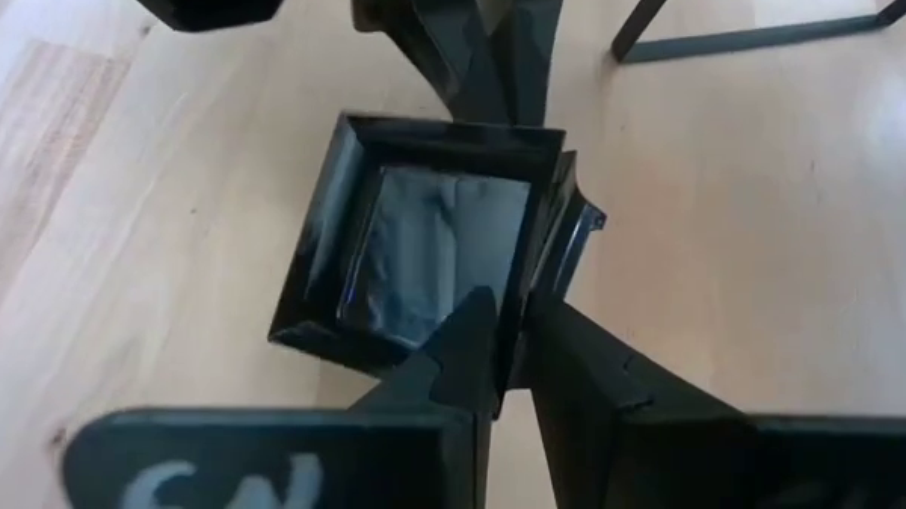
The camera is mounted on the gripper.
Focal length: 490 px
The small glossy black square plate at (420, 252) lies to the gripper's left.
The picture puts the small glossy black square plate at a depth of 0.12 m.
